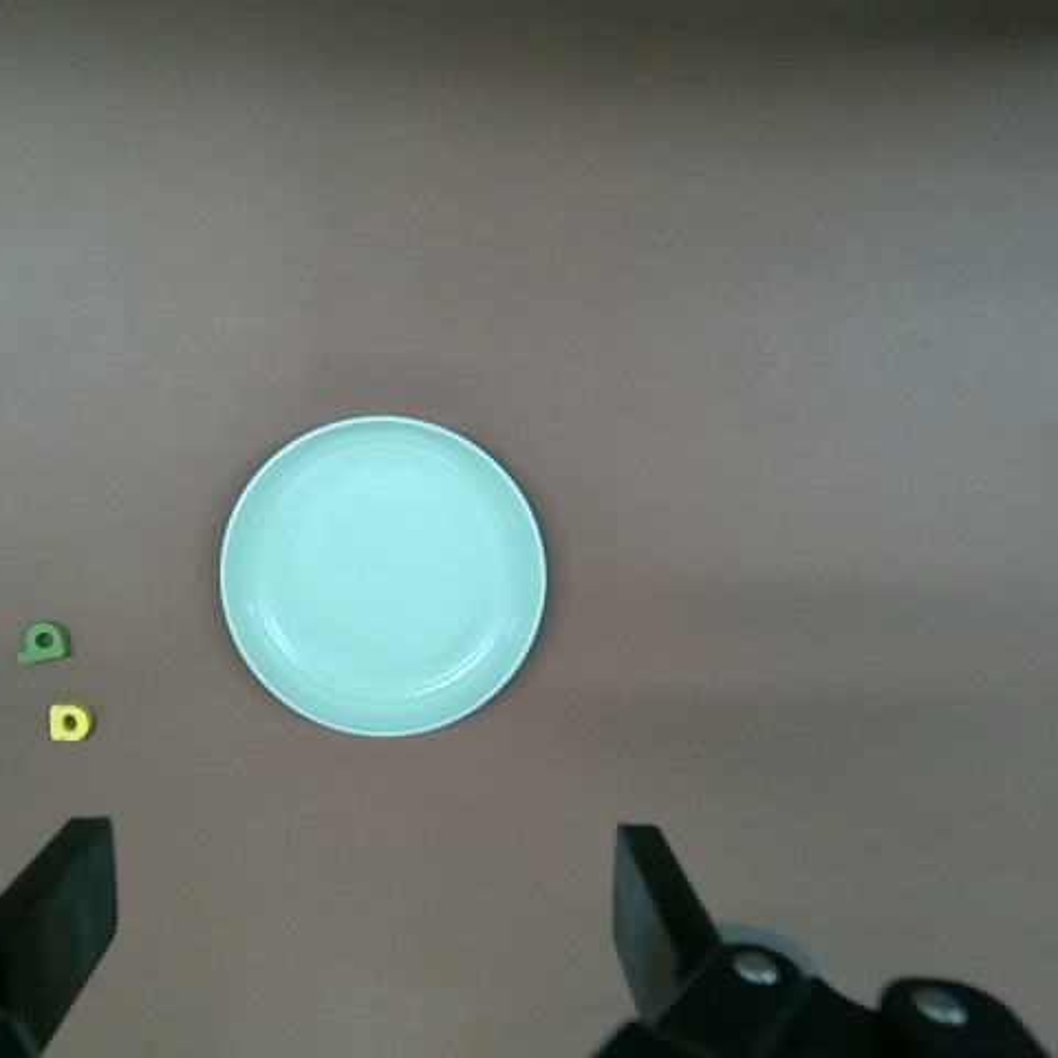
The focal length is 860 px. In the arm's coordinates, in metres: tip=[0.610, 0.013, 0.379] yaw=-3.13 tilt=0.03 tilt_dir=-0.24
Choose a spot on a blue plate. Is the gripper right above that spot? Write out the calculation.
Blue plate: at (382, 549)
Going straight down, the gripper lands at: (423, 562)
Error right in the picture ≈ -0.025 m
Error up in the picture ≈ 0.008 m
Picture right, in the arm's axes = (cos(yaw), sin(yaw)) = (cos(-3.13), sin(-3.13)) = (-1.000, -0.012)
Picture up, in the arm's axes = (-sin(yaw), cos(yaw)) = (0.012, -1.000)
Move = error right · picture right + error up · picture up = -0.025 · (-1.000, -0.012) + 0.008 · (0.012, -1.000) = (0.025, -0.008) m
Target = tip + move = (0.610, 0.013) + (0.025, -0.008) = (0.635, 0.005) m
Length of the move = √(0.025² + (-0.008)²) = 0.026 m
Lined up (within 0.02 m)? 0.026 ≥ 0.02, so no
